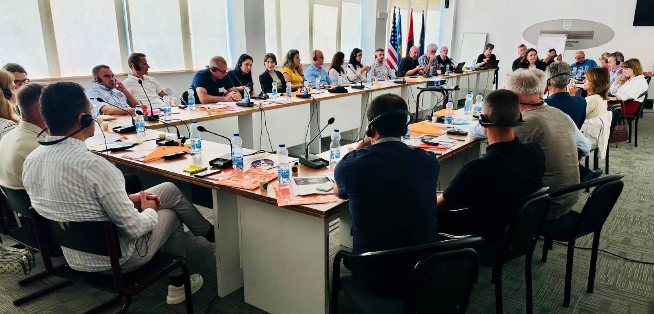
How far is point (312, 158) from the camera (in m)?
2.416
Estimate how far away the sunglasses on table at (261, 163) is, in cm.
245.5
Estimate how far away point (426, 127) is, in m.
3.518
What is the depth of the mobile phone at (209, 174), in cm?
226.2
